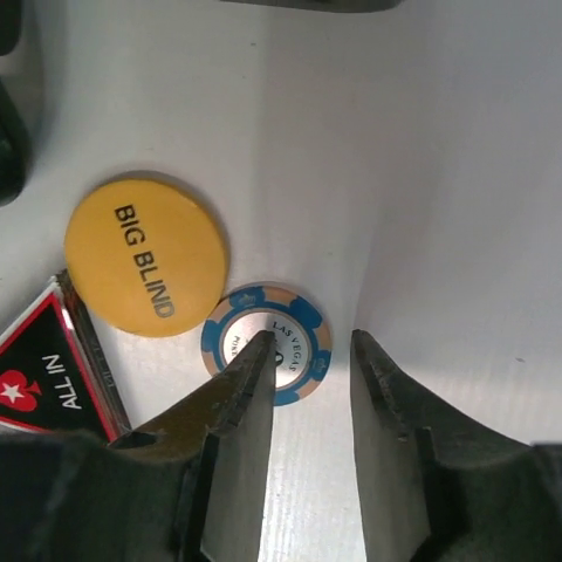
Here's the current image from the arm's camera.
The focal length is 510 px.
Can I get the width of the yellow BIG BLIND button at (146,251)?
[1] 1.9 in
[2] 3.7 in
1

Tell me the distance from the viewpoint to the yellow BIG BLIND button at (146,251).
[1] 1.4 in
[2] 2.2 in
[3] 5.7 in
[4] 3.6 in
3

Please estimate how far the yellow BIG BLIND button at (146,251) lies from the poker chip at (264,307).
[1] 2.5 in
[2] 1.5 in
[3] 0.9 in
2

